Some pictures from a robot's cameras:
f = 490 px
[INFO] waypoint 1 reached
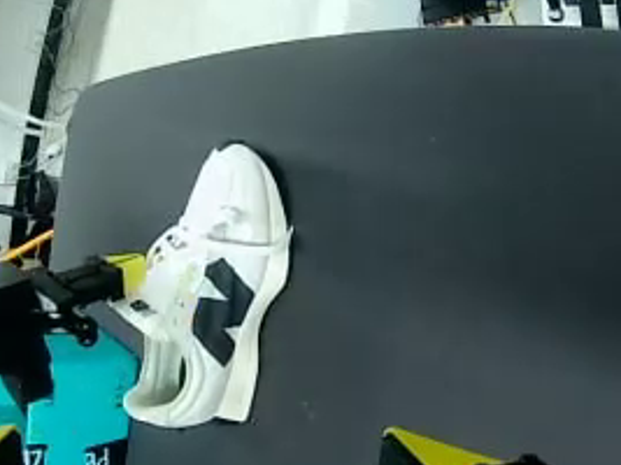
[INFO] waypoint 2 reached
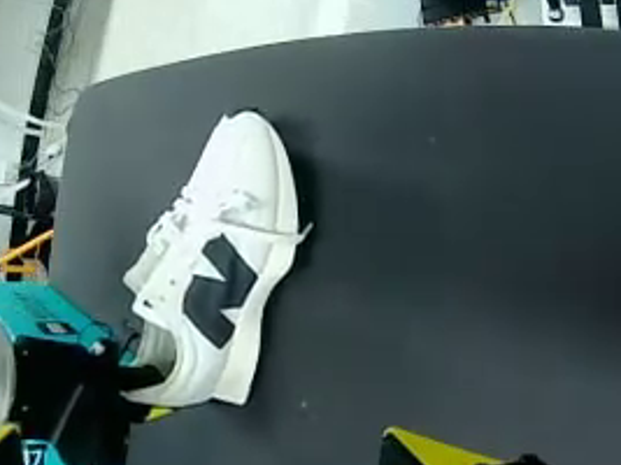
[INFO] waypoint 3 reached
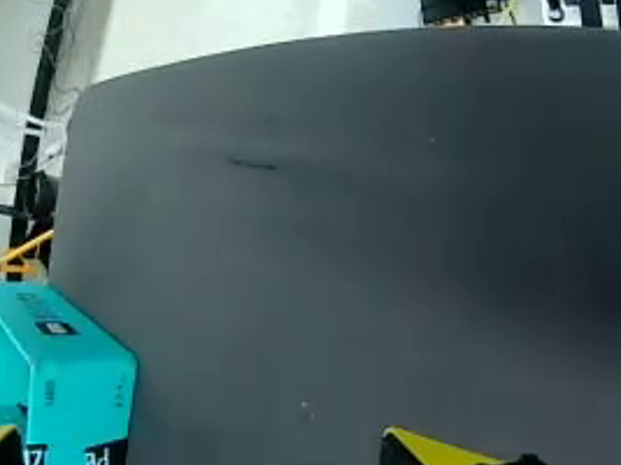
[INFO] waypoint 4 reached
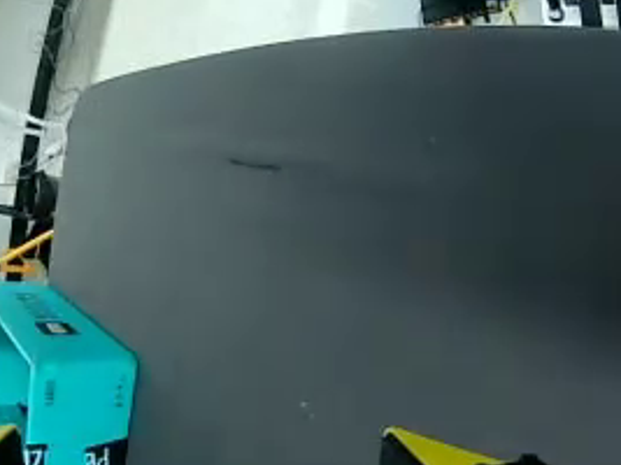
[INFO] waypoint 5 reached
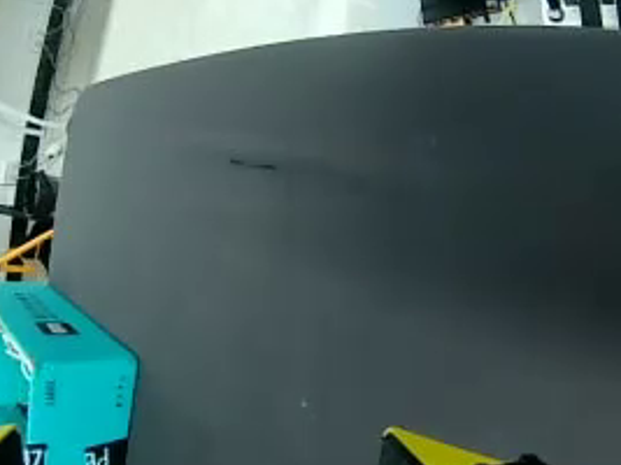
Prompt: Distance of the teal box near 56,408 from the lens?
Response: about 535 mm

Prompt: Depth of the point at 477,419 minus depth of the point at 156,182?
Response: about -299 mm

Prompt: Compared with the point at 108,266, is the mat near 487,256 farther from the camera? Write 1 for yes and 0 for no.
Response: 0

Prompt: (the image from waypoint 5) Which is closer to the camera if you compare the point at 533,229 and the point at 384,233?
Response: the point at 533,229

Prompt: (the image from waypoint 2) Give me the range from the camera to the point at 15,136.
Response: about 2884 mm

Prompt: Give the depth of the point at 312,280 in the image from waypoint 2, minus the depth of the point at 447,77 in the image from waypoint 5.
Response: 73 mm

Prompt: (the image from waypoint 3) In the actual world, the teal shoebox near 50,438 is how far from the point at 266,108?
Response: about 496 mm

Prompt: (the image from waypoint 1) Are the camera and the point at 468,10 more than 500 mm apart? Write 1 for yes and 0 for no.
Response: 1

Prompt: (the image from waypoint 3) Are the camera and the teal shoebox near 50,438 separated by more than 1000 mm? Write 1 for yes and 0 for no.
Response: 0

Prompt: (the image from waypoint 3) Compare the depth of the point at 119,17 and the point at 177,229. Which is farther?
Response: the point at 119,17

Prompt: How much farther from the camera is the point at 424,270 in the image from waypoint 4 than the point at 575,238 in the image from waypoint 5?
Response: 75 mm

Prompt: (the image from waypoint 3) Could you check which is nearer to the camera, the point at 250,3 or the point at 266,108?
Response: the point at 266,108

